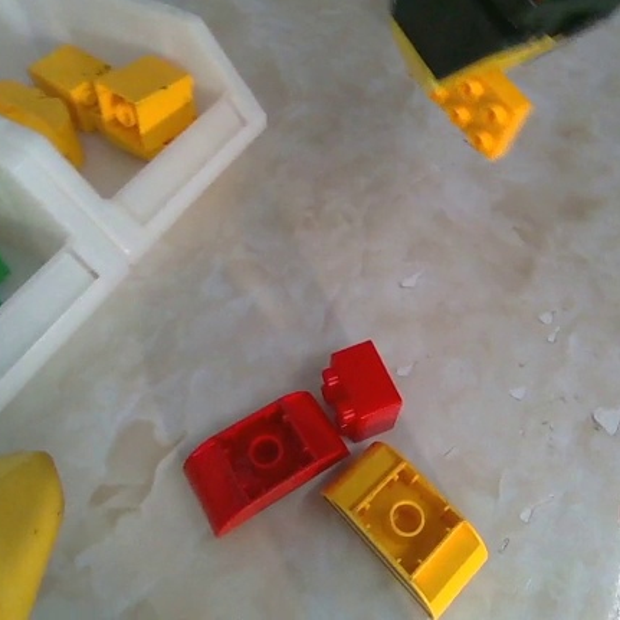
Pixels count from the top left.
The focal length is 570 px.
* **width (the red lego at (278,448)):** 1.4 inches
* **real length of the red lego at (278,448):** 2.3 inches
